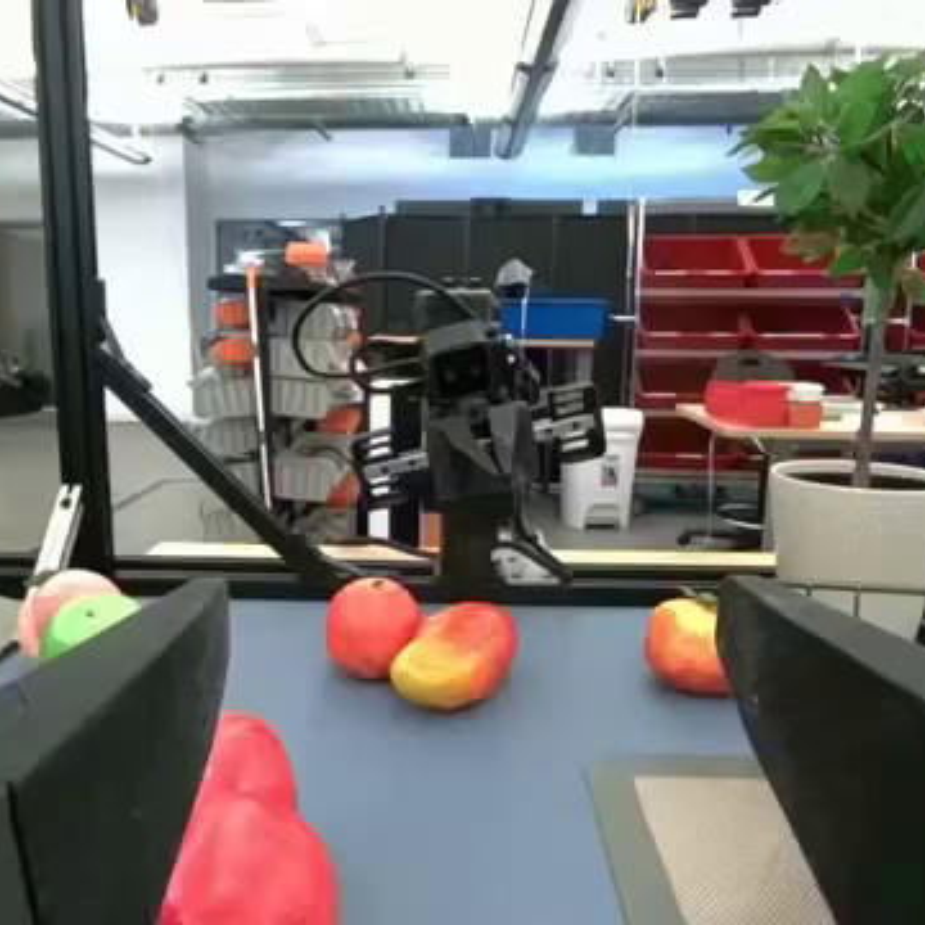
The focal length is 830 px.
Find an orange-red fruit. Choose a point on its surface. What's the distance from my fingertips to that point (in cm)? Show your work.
Where the fingertips would meet: pixel (471, 608), depth ~ 10.9 cm
Orange-red fruit: pixel (373, 617), depth ~ 60.7 cm
Forward = object depth - fingertip depth = 60.7 - 10.9 = 49.8 cm
Right of the fingertips ~ -2.3 cm
Down from the fingertips ~ 9.2 cm
Total distance = sqrt(forward**2 + right**2 + down**2) = sqrt(49.8**2 + (-2.3)**2 + 9.2**2) = 50.7 cm
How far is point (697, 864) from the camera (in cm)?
39.3
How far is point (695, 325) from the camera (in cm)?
420.4
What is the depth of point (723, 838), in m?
0.413
